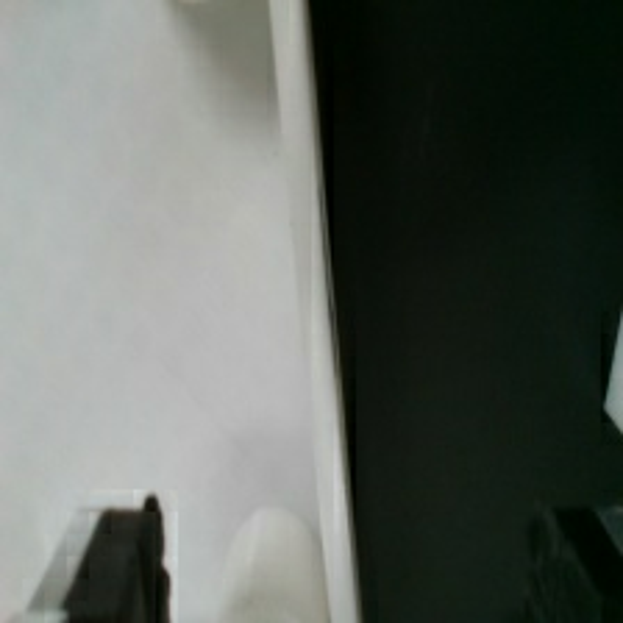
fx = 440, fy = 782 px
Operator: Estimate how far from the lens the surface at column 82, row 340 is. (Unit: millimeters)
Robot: 133 mm
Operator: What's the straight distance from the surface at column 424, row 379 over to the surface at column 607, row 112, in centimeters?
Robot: 6.2 cm
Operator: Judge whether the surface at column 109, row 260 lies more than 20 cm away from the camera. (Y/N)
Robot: N
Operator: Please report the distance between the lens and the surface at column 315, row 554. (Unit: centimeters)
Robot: 13.2 cm
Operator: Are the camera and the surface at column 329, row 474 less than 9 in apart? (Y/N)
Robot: Y
